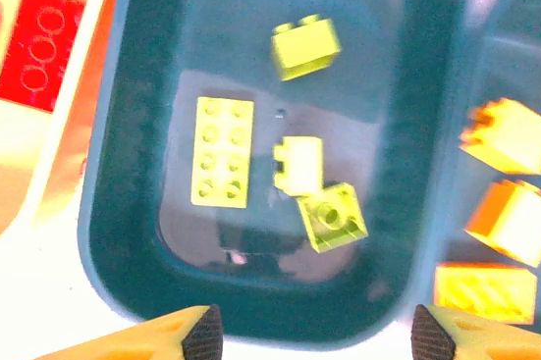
**The yellow-orange studded plastic brick at [510, 136], relative to the gripper: left side or right side?
(A) left (B) right**
B

**Tell me the gap between the fingertips and the light orange tray at [23, 128].
(A) 164 cm (B) 84 cm (C) 22 cm (D) 43 cm**
C

**Closer to the jaws, the teal tray at [199, 7] or is it the lime green lego at [222, 158]?
(A) the lime green lego (B) the teal tray**
A

**Range to the yellow-orange studded plastic brick at [510, 136]?
(A) 23 cm (B) 15 cm**
A

